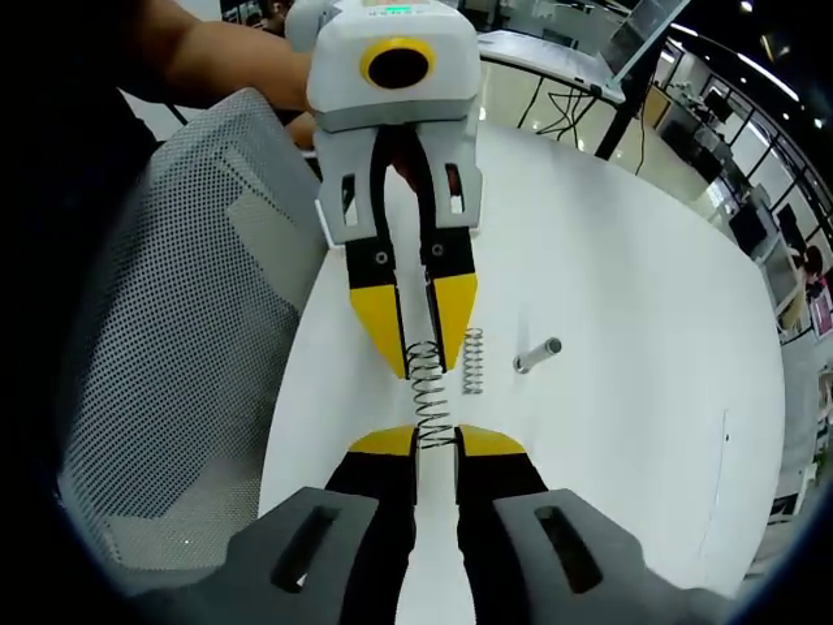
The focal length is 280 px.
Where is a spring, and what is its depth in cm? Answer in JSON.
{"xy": [473, 345], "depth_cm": 22.2}
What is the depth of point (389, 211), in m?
0.281
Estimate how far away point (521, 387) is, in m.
0.210
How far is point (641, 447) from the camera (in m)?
0.186
